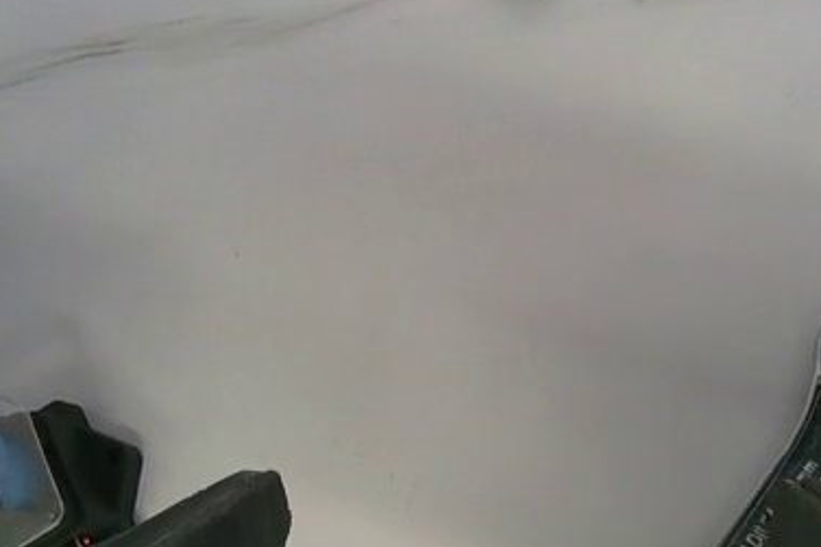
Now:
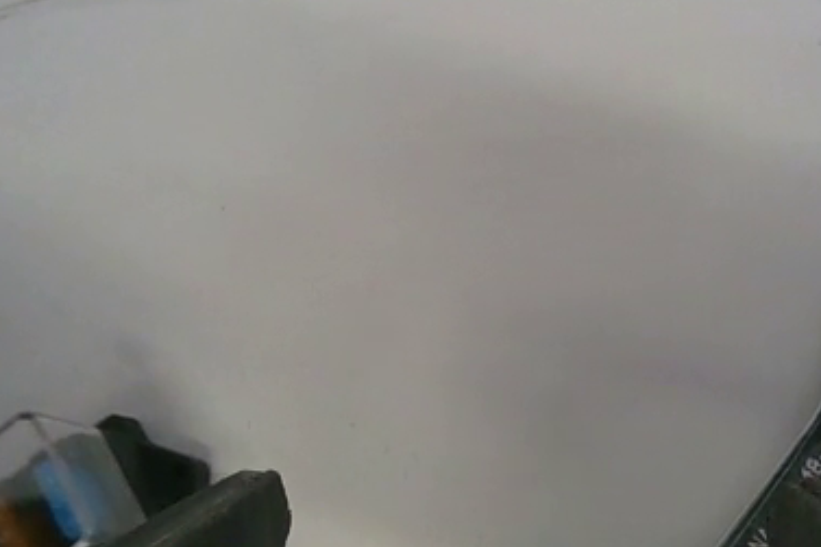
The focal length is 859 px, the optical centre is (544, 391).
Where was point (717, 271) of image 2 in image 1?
[699, 305]
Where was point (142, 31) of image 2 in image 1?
[161, 90]
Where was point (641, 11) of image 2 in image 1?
[624, 67]
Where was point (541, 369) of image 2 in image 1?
[535, 399]
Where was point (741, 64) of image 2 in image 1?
[718, 114]
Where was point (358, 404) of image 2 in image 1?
[364, 434]
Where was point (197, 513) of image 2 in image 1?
on the gripper
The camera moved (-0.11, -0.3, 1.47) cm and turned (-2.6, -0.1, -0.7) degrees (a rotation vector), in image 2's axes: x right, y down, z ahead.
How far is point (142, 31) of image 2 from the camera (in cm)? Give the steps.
Same point in image 1: (161, 90)
Lens distortion: small
Corrected for the turn = (161, 90) rotated by (2.6, 0.1, 0.7) degrees = (160, 41)
Shift in x = 160 - 142 = 18 px
Pixels from centre = 160 - 544 = -384 px
Depth = (focal length × move right - pixels from centre × move ahead) / shift = (859 × (-0.11) - (-384) × 1.47) / 18 = (-94.49 - (-564.48)) / 18 = 469.99 / 18 = 26.1 cm
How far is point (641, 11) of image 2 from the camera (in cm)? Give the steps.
Same point in image 1: (624, 67)
Lens distortion: small
Corrected for the turn = (624, 67) rotated by (2.6, 0.1, 0.7) degrees = (631, 23)
Shift in y = 23 - 11 = 12 px
Pixels from centre = 23 - 391 = -368 px
Depth = (focal length × move down - pixels from centre × move ahead) / shift = (859 × (-0.3) - (-368) × 1.47) / 12 = (-257.7 - (-540.96)) / 12 = 283.26 / 12 = 23.6 cm
